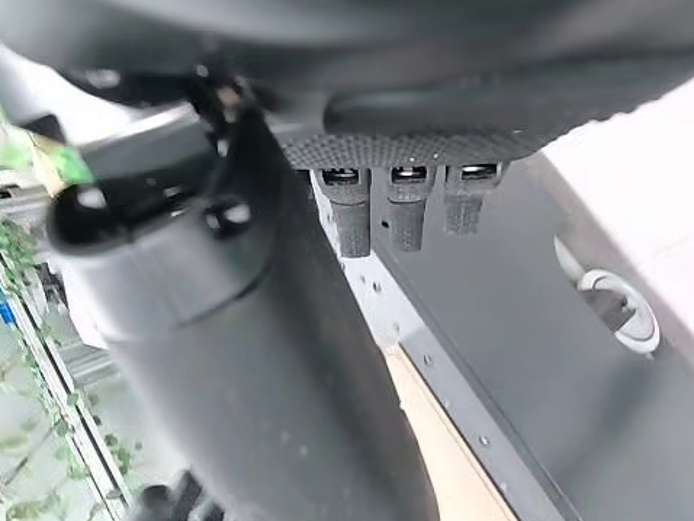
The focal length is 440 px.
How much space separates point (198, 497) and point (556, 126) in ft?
0.781

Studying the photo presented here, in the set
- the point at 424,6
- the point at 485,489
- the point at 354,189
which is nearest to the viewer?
the point at 424,6

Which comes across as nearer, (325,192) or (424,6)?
(424,6)

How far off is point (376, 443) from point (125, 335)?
0.042 metres

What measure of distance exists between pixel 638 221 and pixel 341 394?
0.680 meters

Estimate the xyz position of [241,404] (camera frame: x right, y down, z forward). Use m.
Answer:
(-0.015, 0.020, 0.059)

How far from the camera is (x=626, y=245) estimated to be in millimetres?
626

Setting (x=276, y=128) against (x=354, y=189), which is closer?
(x=276, y=128)

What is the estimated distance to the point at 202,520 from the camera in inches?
8.44

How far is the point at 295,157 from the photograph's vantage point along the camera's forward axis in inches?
3.45

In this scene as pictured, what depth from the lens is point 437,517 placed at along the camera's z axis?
9.0 cm

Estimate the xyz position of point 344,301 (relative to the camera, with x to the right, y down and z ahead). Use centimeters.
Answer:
(0.0, 0.6, 6.9)

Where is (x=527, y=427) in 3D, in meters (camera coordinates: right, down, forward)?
(0.160, 0.148, 0.373)

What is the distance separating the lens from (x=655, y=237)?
598 millimetres

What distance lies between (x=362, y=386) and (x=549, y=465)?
371 millimetres

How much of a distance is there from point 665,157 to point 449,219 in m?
0.551

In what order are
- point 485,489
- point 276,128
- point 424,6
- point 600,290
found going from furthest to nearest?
point 600,290, point 485,489, point 276,128, point 424,6

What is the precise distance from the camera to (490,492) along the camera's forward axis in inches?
14.63

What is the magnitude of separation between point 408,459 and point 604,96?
0.065 m

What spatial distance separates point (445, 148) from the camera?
0.273ft

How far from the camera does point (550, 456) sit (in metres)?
0.366

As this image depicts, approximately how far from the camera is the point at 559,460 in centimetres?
36.7

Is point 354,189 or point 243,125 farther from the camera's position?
point 354,189
